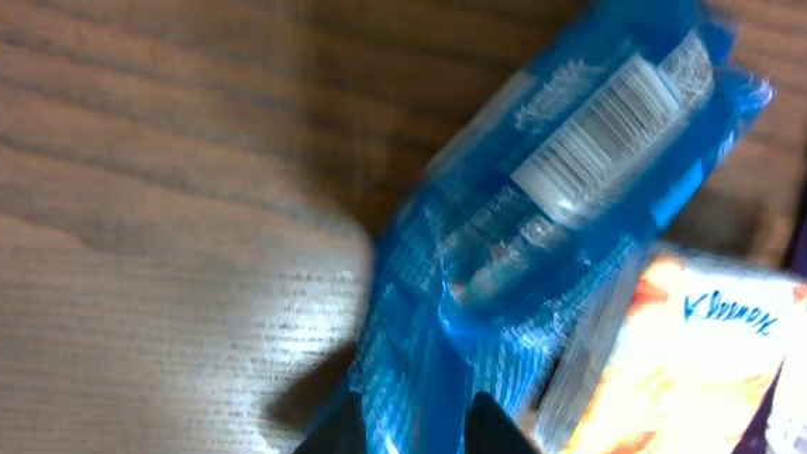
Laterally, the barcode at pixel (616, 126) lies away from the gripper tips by 4 centimeters right.
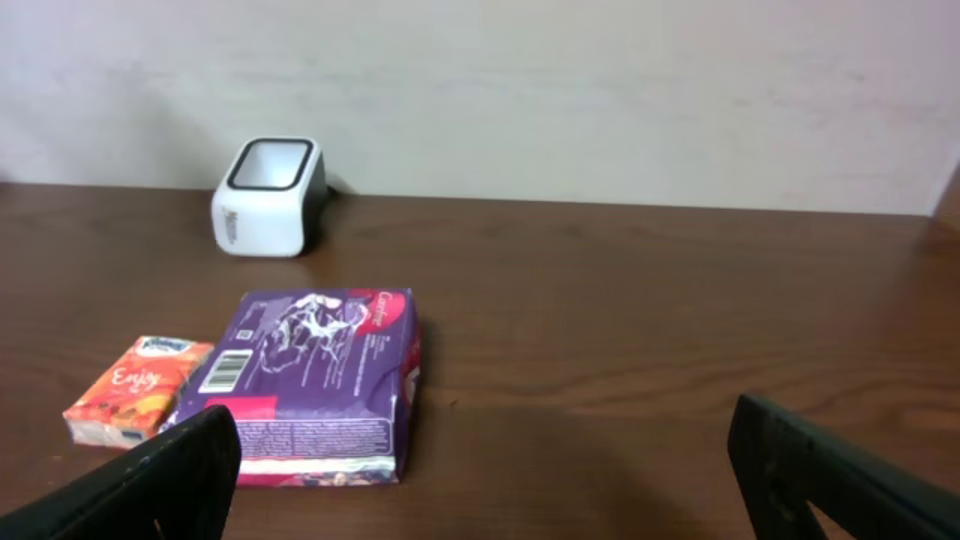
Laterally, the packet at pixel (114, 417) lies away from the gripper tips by 20 centimeters left.
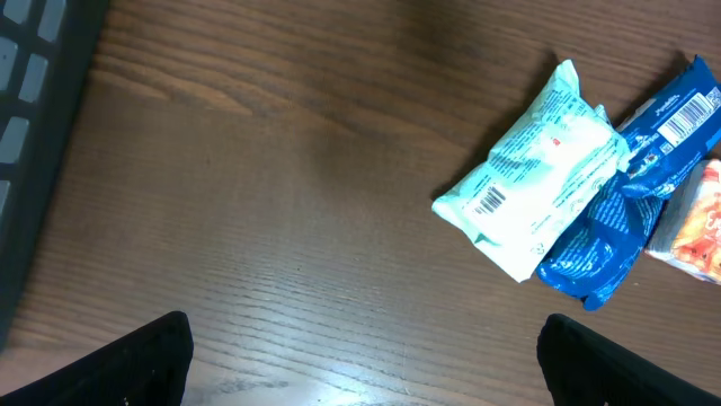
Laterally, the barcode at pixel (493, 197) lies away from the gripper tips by 9 centimeters right.
